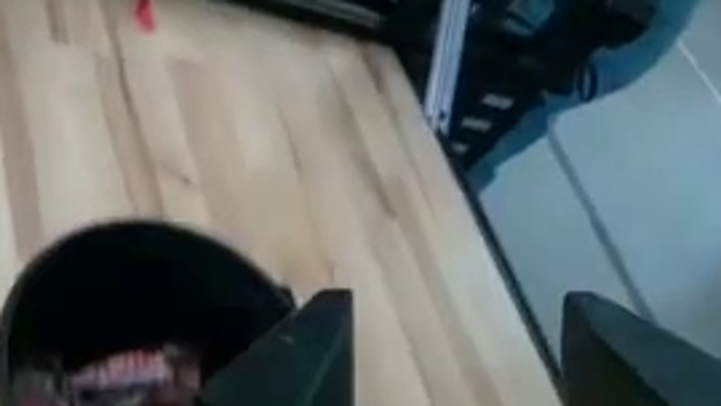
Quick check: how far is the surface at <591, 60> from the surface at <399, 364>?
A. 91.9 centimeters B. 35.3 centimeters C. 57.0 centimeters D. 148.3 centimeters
C
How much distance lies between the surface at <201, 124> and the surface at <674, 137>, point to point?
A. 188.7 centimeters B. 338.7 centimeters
B
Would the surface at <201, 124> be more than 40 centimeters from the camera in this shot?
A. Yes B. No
A
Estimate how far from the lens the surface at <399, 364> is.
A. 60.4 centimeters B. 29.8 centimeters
A
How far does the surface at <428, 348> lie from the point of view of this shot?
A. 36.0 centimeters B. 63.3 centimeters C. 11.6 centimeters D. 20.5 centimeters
B
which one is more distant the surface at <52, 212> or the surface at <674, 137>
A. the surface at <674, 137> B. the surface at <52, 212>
A
